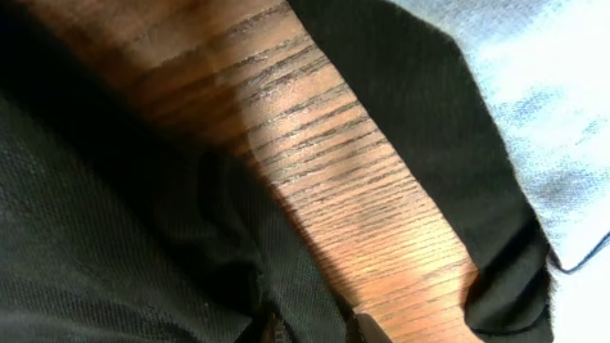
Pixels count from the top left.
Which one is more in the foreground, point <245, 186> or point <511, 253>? Point <245, 186>.
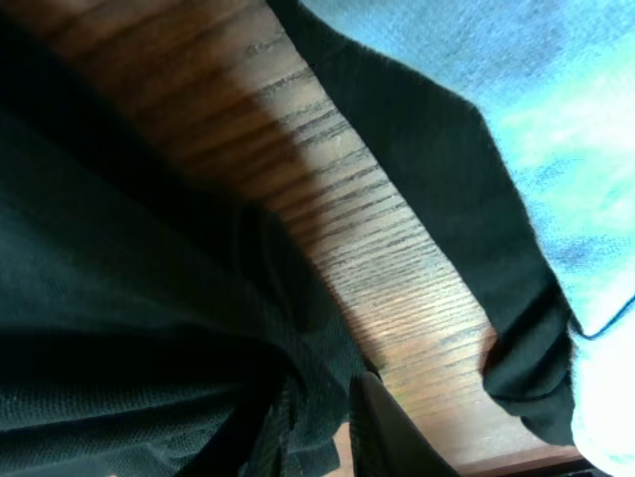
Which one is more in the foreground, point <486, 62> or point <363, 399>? Point <486, 62>.
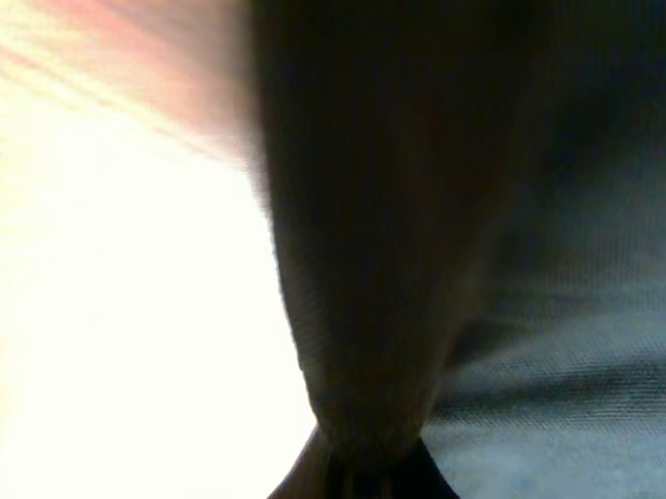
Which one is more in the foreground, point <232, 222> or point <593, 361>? Point <232, 222>.
